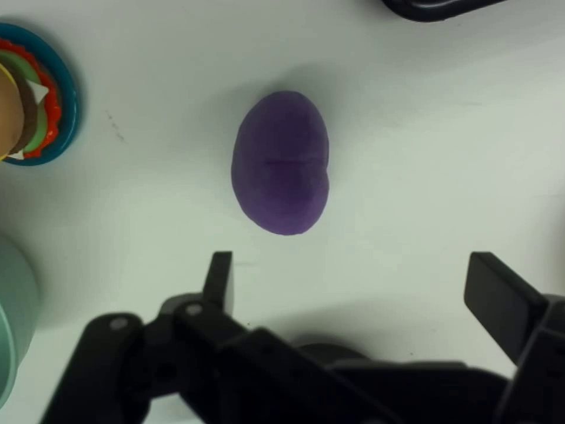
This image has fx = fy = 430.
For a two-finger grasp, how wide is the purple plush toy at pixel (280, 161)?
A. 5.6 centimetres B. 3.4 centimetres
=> A. 5.6 centimetres
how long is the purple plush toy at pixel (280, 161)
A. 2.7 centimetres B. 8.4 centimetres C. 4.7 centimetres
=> B. 8.4 centimetres
